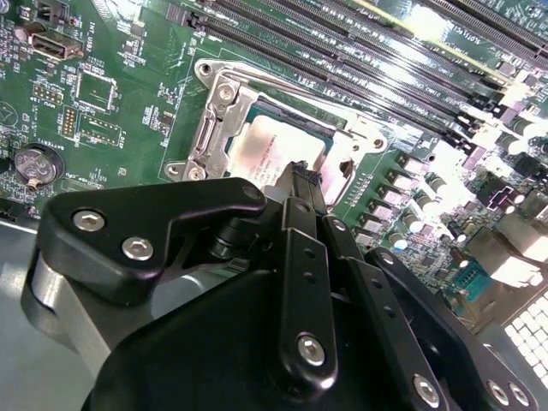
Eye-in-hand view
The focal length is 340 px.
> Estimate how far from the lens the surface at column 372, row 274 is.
9.9 centimeters
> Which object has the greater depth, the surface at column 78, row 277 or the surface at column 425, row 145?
the surface at column 425, row 145
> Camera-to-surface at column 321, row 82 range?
15.9 centimeters
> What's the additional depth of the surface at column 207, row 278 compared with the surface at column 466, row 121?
5.3 centimeters
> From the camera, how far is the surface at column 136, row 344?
5.9 centimeters
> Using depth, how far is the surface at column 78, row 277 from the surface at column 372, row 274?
7.6 centimeters
